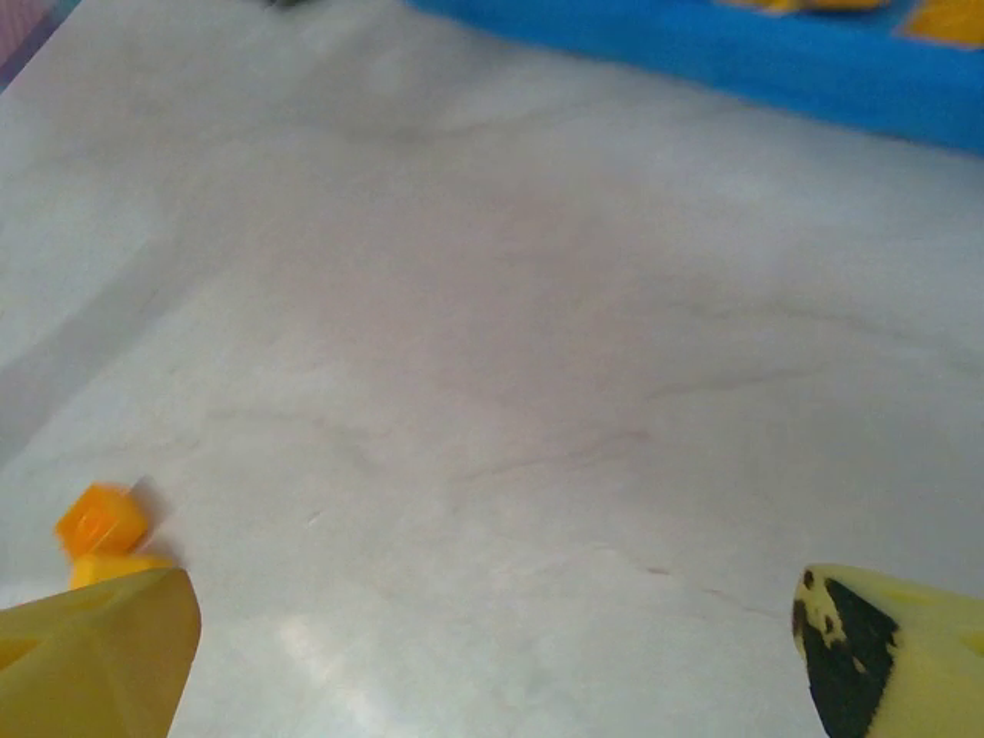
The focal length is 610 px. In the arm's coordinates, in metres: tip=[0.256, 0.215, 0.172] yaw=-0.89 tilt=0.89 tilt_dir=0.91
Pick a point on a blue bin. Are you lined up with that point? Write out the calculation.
Blue bin: at (841, 69)
Going straight down, the gripper lands at: (606, 615)
Gap right in the image ≈ 0.112 m
Gap up in the image ≈ 0.191 m
Image right, in the arm's axes = (cos(yaw), sin(yaw)) = (cos(-0.89), sin(-0.89)) = (0.629, -0.777)
Image up, in the arm's axes = (-sin(yaw), cos(yaw)) = (0.777, 0.629)
Move = gap right · image right + gap up · image up = 0.112 · (0.629, -0.777) + 0.191 · (0.777, 0.629) = (0.219, 0.033) m
Target = tip + move = (0.256, 0.215) + (0.219, 0.033) = (0.475, 0.248) m
Distance to move = √(0.219² + 0.033²) = 0.221 m
Lined up (within 0.02 m)? 0.221 ≥ 0.02, so no
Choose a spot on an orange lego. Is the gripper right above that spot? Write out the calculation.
Orange lego: at (103, 523)
Going straight down, the gripper lands at: (606, 615)
Gap right in the image ≈ -0.241 m
Gap up in the image ≈ 0.044 m
Image right, in the arm's axes = (cos(yaw), sin(yaw)) = (cos(-0.89), sin(-0.89)) = (0.629, -0.777)
Image up, in the arm's axes = (-sin(yaw), cos(yaw)) = (0.777, 0.629)
Move = gap right · image right + gap up · image up = -0.241 · (0.629, -0.777) + 0.044 · (0.777, 0.629) = (-0.117, 0.215) m
Target = tip + move = (0.256, 0.215) + (-0.117, 0.215) = (0.139, 0.430) m
Distance to move = √((-0.117)² + 0.215²) = 0.245 m
Lined up (within 0.02 m)? 0.245 ≥ 0.02, so no
